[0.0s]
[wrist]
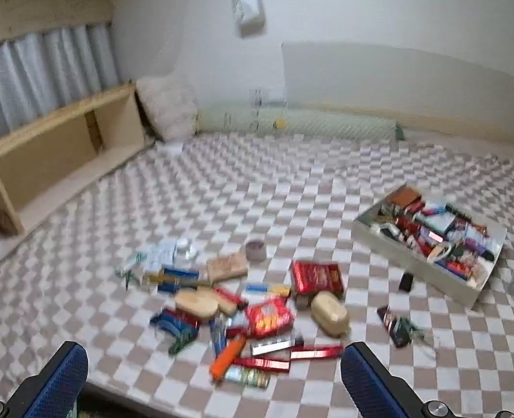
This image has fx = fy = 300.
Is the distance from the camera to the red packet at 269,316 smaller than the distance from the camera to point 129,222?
Yes.
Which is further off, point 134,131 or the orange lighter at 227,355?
Point 134,131.
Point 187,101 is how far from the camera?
Around 129.2 cm.
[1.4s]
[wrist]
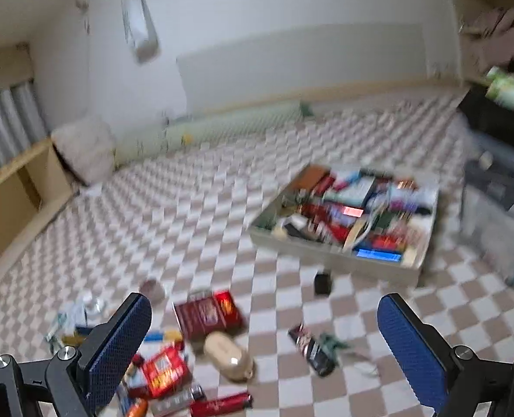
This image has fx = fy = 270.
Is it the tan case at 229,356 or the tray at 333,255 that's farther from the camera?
The tray.
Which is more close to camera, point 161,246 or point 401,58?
Point 161,246.
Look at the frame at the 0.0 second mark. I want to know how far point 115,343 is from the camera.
Around 42.4 cm.
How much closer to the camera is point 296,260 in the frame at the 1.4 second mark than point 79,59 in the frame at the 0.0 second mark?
69.8 cm.
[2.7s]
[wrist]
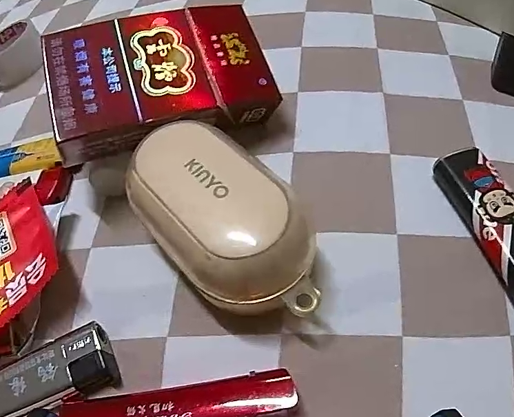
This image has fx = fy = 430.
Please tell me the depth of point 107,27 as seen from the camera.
Around 15.9 cm.
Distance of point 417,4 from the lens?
Around 23.6 cm.
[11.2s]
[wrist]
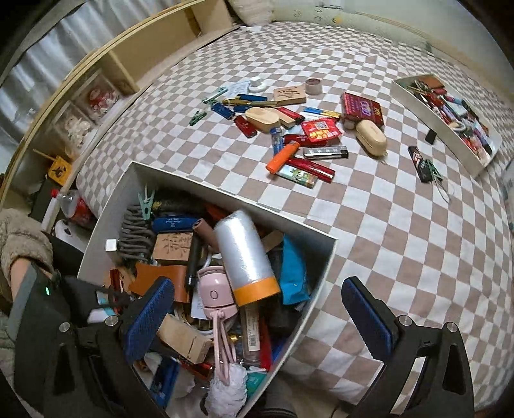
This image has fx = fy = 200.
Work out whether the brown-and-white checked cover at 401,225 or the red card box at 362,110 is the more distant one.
The red card box.
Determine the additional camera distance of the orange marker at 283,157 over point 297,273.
Around 13.5 cm.
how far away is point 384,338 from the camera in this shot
Around 5.9 cm.
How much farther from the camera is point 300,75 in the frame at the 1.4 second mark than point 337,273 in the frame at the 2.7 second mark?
93.6 cm.
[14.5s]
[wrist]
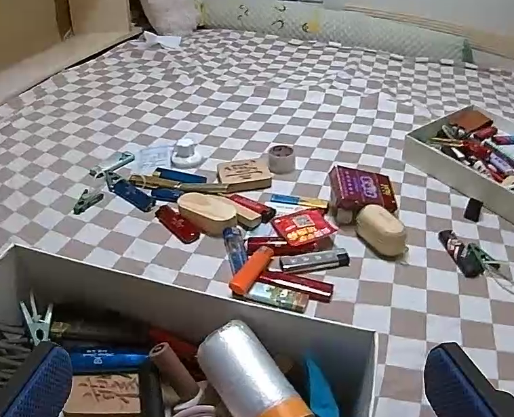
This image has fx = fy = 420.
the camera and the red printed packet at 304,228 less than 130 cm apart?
Yes.
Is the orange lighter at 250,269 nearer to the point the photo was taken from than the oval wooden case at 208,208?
Yes.
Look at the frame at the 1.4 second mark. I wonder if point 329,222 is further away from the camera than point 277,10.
No.
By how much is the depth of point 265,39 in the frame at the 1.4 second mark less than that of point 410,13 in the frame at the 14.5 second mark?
25.5 cm.
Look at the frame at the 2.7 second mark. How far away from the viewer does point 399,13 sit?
Around 23.1 cm.
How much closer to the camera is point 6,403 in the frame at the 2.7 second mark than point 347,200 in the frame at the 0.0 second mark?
65.4 cm.
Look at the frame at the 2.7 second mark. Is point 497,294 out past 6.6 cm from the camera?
Yes.
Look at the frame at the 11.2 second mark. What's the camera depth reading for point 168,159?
Around 39.6 cm.
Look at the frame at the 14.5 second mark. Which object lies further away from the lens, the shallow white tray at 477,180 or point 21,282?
The shallow white tray at 477,180.
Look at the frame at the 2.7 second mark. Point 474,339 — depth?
Around 12.3 cm.
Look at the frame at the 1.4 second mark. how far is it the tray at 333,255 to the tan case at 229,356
Around 21.0 cm.
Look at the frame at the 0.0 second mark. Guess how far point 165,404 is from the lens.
Around 32.8 cm.
